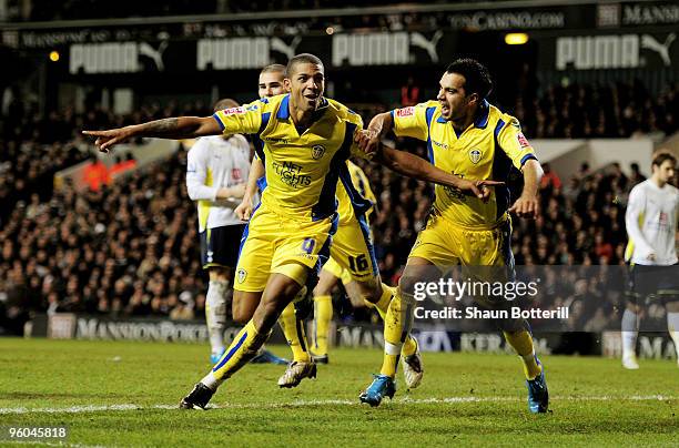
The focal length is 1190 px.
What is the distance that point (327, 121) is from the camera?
313 inches

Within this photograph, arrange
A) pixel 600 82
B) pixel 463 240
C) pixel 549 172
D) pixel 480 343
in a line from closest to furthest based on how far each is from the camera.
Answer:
pixel 463 240 → pixel 480 343 → pixel 549 172 → pixel 600 82

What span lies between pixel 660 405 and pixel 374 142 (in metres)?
3.13

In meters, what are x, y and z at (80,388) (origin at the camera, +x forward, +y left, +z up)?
(9.17, 2.00, -1.27)

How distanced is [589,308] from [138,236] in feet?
36.0

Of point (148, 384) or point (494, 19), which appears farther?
point (494, 19)

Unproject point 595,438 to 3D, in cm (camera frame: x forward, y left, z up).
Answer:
(673, -145, -122)

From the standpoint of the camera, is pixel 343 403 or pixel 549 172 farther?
pixel 549 172

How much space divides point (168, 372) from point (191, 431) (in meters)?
4.85

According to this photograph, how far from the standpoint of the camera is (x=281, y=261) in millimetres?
7777

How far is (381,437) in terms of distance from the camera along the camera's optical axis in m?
6.53

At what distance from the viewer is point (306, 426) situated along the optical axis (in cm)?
695

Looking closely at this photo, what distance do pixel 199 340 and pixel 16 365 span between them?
8035mm

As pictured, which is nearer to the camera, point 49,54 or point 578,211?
point 578,211

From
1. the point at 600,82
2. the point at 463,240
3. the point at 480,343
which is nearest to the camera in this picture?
the point at 463,240

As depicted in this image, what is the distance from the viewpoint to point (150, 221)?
25.2 meters

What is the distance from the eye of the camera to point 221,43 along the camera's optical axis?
27391 millimetres

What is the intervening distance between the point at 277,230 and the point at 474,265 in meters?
1.40

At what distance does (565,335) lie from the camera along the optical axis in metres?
17.8

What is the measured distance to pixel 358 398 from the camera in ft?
28.5

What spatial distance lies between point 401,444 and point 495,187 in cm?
249

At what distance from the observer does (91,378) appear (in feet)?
33.5

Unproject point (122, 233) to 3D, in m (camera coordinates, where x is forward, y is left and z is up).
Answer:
(24.61, 4.50, -0.20)
